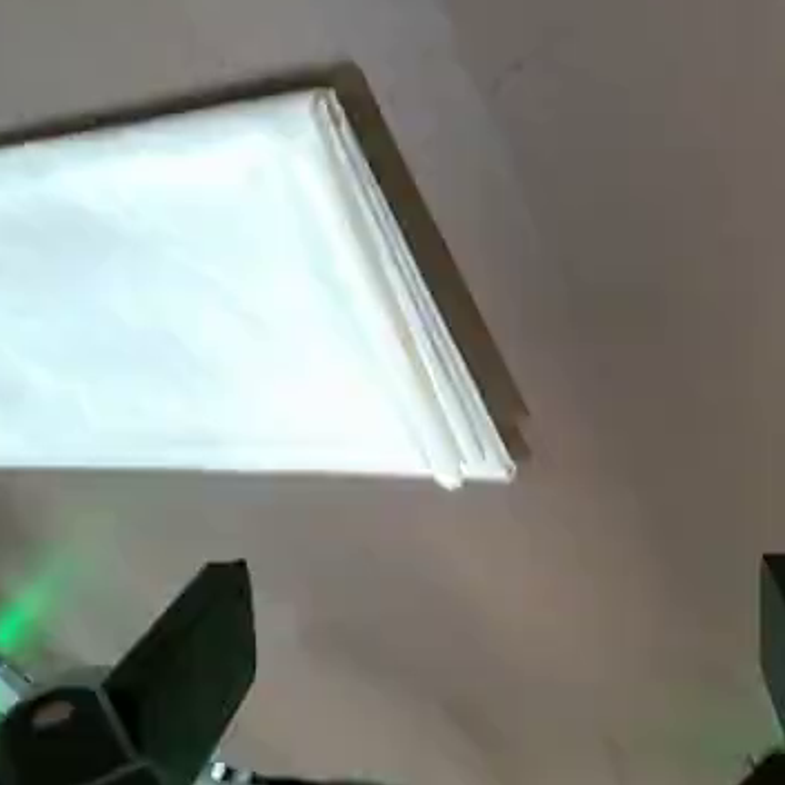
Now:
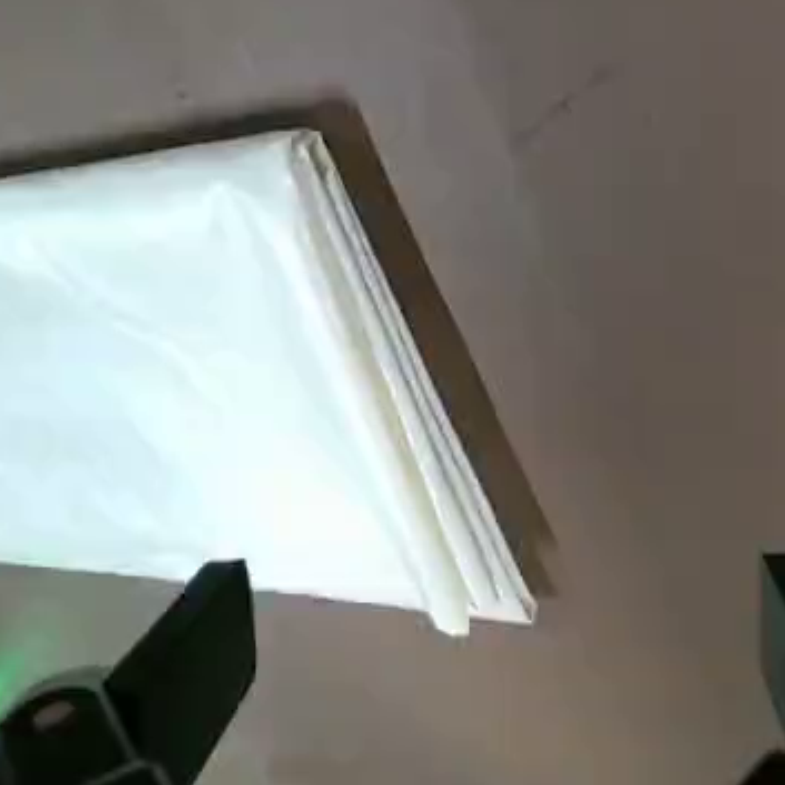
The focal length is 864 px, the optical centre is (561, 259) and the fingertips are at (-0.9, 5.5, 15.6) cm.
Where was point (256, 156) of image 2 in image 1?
[285, 111]
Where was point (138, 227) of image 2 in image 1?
[185, 172]
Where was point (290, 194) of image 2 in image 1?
[314, 143]
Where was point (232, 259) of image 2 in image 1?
[265, 197]
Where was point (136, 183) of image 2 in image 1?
[183, 136]
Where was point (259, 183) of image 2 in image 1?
[288, 134]
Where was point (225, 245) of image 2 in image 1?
[260, 186]
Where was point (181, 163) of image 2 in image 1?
[221, 118]
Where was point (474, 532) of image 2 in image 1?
[465, 407]
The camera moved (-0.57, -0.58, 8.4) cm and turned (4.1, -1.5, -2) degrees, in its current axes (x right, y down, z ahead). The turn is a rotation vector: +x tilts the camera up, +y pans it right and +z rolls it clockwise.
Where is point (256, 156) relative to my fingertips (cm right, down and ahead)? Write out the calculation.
Match in image 1: (285, 111)
Lens distortion: small
Without the rotation = (285, 111) rotated by (-4.1, 1.5, 2) degrees = (316, 166)
Shift in x = 316 − 256 = 60 px
Pixels from centre = 316 − 561 = -245 px
Depth = (focal length × move right − pixels from centre × move ahead) ÷ shift = (864 × (-0.57) − (-245) × 8.4) ÷ 60 = (-492.48 − (-2058)) ÷ 60 = 1565.52 ÷ 60 = 26.1 cm
Right of the camera = (x − centre x) × depth ÷ focal length = (256 − 561) × 26.1 ÷ 864 = -9.2 cm
Down from the camera = (y − centre y) × depth ÷ focal length = (156 − 259) × 26.1 ÷ 864 = -3.1 cm
Offset = (right, down, depth) − fingertips = (-9.2, -3.1, 26.1) − (-0.9, 5.5, 15.6) = (-8.3, -8.6, 10.5) cm
Would the fingertips close on that exact spot? no
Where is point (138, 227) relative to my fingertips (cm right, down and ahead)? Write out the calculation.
Match in image 1: (185, 172)
Lens distortion: small
Without the rotation = (185, 172) rotated by (-4.1, 1.5, 2) degrees = (216, 222)
Shift in x = 216 − 138 = 78 px
Pixels from centre = 216 − 561 = -345 px
Depth = (focal length × move right − pixels from centre × move ahead) ÷ shift = (864 × (-0.57) − (-345) × 8.4) ÷ 78 = (-492.48 − (-2898)) ÷ 78 = 2405.52 ÷ 78 = 30.8 cm
Right of the camera = (x − centre x) × depth ÷ focal length = (138 − 561) × 30.8 ÷ 864 = -15.1 cm
Down from the camera = (y − centre y) × depth ÷ focal length = (227 − 259) × 30.8 ÷ 864 = -1.1 cm
Offset = (right, down, depth) − fingertips = (-15.1, -1.1, 30.8) − (-0.9, 5.5, 15.6) = (-14.2, -6.6, 15.2) cm
Would the fingertips close on that exact spot? no
